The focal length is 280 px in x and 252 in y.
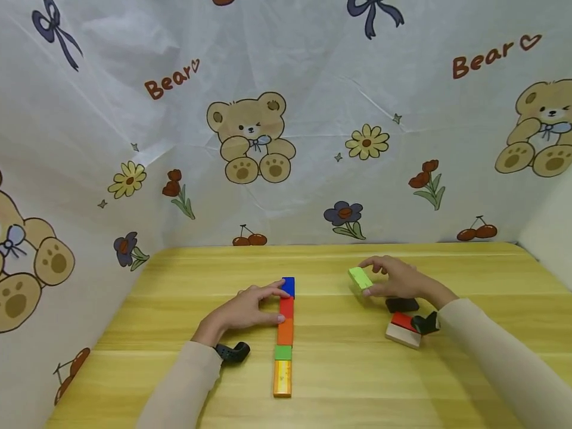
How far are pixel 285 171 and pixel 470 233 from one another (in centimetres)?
54.1

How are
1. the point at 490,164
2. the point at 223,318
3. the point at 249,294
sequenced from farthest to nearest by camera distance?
the point at 490,164, the point at 249,294, the point at 223,318

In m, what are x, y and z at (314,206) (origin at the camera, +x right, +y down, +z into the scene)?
(0.072, -0.022, 0.711)

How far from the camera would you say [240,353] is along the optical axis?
50.5 cm

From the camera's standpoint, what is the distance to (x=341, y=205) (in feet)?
2.307

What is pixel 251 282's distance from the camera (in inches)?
25.99

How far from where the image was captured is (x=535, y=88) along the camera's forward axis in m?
0.536

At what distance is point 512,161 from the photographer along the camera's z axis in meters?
0.634

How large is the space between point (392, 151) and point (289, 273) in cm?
39.3

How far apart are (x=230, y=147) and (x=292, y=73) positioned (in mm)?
206

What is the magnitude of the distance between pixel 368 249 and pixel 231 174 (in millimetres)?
427

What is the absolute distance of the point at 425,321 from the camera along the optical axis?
48.3 cm

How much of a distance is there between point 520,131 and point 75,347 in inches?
38.46

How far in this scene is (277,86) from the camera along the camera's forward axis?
0.546 meters

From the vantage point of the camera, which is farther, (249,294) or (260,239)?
(260,239)

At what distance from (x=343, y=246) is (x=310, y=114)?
39.7 cm

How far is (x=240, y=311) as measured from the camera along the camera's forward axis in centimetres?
54.0

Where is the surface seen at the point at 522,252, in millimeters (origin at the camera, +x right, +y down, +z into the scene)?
(608, 109, 724)

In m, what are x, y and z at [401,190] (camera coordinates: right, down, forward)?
(0.280, -0.066, 0.680)

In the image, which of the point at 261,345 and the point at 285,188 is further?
the point at 285,188

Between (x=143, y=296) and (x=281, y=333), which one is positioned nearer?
(x=281, y=333)

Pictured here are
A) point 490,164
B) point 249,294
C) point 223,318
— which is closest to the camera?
point 223,318

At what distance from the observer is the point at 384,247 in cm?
76.4
